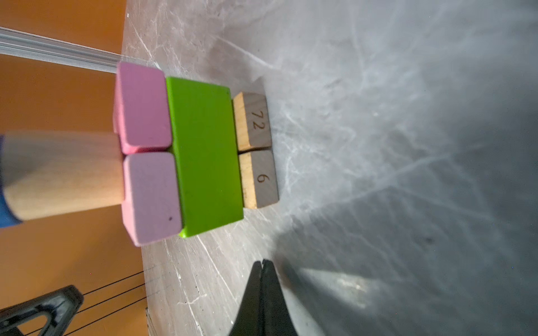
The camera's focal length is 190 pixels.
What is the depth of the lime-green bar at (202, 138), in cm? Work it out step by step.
Physical span ~ 6.0 cm
Opposite edges: (197, 81), (212, 228)
Span in pixels = sqrt((212 - 197)**2 + (228 - 81)**2) = 148 px
Depth = focal length * physical span / span in pixels = 190 * 6.0 / 148 = 7.7 cm
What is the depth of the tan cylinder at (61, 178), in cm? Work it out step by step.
Physical span ~ 2.8 cm
Opposite edges: (59, 131), (63, 213)
Span in pixels = sqrt((63 - 59)**2 + (213 - 131)**2) = 82 px
Depth = focal length * physical span / span in pixels = 190 * 2.8 / 82 = 6.5 cm
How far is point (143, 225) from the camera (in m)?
0.064
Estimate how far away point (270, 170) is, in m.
0.092
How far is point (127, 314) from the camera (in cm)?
55.1
